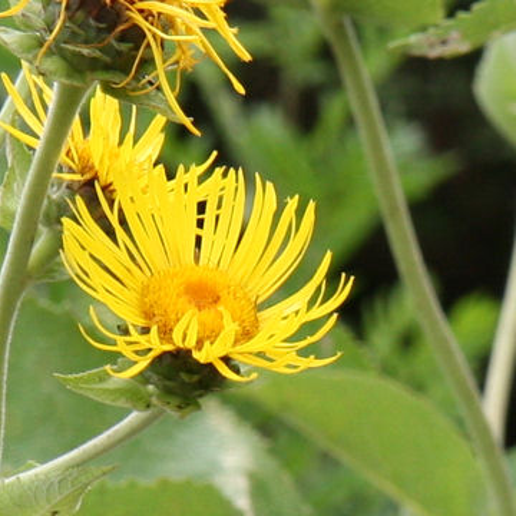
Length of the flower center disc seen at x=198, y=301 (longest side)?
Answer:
Around 0.029 m.
